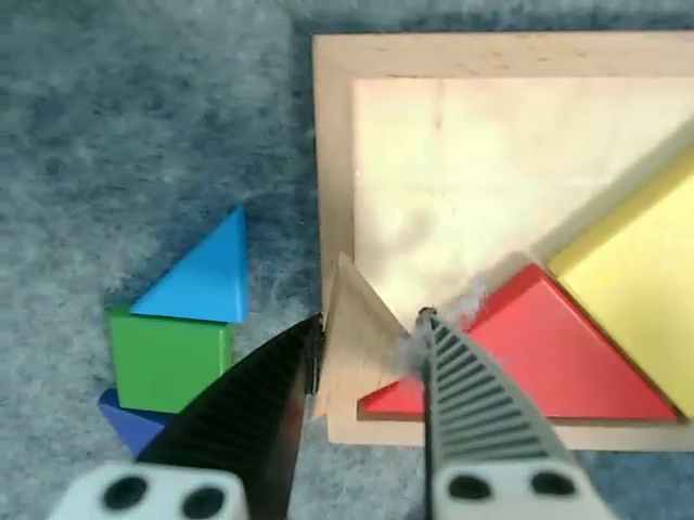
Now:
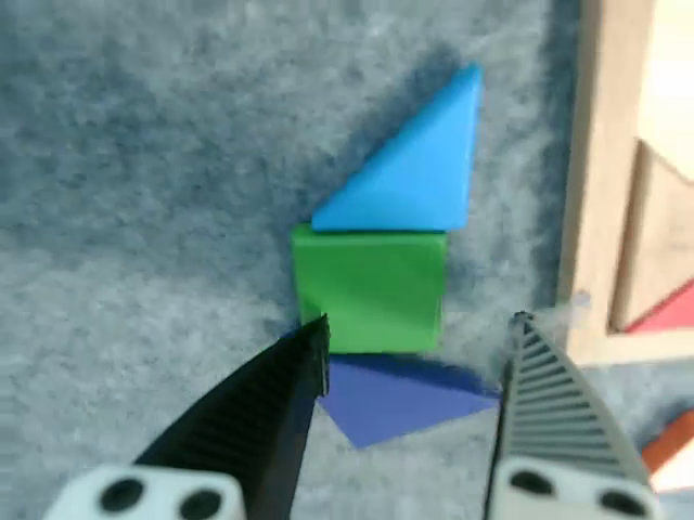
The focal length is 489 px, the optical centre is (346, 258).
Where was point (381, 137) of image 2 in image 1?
[183, 247]
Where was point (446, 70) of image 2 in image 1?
[227, 208]
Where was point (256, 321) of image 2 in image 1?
[89, 376]
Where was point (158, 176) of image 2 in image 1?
[15, 254]
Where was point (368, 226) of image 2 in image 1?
[165, 312]
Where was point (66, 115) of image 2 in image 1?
out of view
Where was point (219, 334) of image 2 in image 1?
[58, 383]
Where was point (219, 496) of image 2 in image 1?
on the gripper
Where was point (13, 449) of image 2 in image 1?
out of view
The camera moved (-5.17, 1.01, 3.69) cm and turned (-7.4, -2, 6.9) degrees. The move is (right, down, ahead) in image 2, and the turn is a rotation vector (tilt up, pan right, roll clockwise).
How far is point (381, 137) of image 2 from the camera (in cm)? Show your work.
In image 1: (183, 247)
Lens distortion: small
With the camera's turn undone = (183, 247) rotated by (7.4, 2, -6.9) degrees = (196, 203)
Shift in x = 196 - 381 = -185 px
Pixels from centre = 196 - 346 = -150 px
Depth = (focal length * move right - pixels from centre * move ahead) / shift = (489 * (-5.17) - (-150) * 3.69) / (-185) = (-2528.13 - (-553.5)) / (-185) = -1974.63 / (-185) = 10.7 cm
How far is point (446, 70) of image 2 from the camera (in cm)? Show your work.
In image 1: (227, 208)
Lens distortion: small
With the camera's turn undone = (227, 208) rotated by (7.4, 2, -6.9) degrees = (234, 158)
Shift in x = 234 - 446 = -212 px
Pixels from centre = 234 - 346 = -112 px
Depth = (focal length * move right - pixels from centre * move ahead) / shift = (489 * (-5.17) - (-112) * 3.69) / (-212) = (-2528.13 - (-413.28)) / (-212) = -2114.85 / (-212) = 10.0 cm
